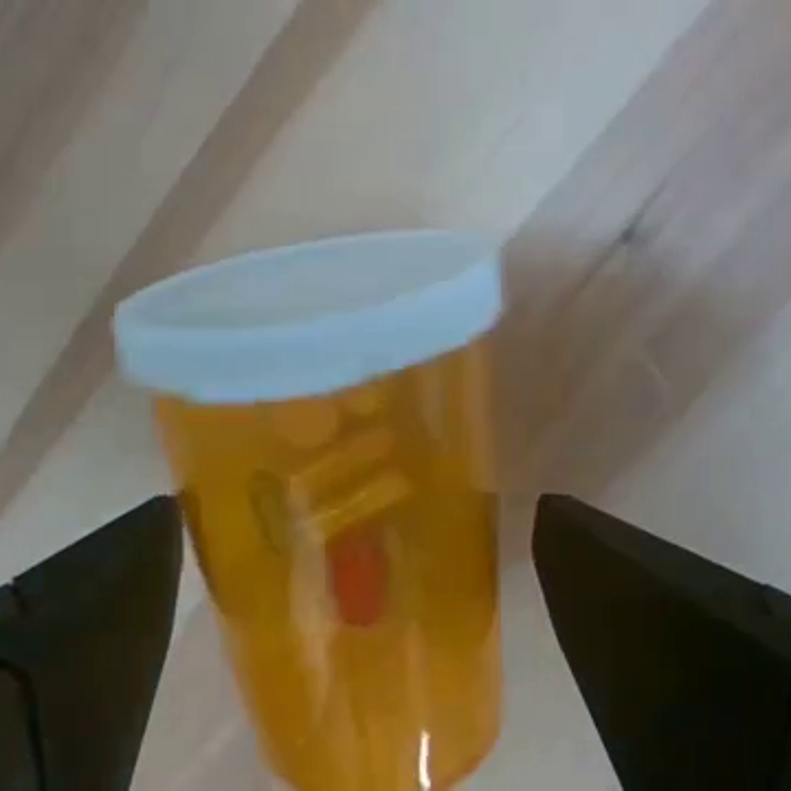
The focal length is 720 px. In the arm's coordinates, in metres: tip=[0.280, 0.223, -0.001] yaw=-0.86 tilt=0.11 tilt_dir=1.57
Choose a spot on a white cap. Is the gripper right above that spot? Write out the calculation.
White cap: at (277, 326)
Going straight down, the gripper lands at: (362, 521)
Offset right in the image: about -0.011 m
Offset up in the image: about 0.033 m
Image right, in the arm's axes = (cos(yaw), sin(yaw)) = (cos(-0.86), sin(-0.86)) = (0.652, -0.758)
Image up, in the arm's axes = (-sin(yaw), cos(yaw)) = (0.758, 0.652)
Move = offset right * image right + offset up * image up = -0.011 * (0.652, -0.758) + 0.033 * (0.758, 0.652) = (0.018, 0.030) m
Goal = tip + move = (0.280, 0.223) + (0.018, 0.030) = (0.298, 0.253) m
Length of the move = sqrt(0.018^2 + 0.030^2) = 0.035 m
Lined up (within 0.02 m)? 0.035 >= 0.02, so no
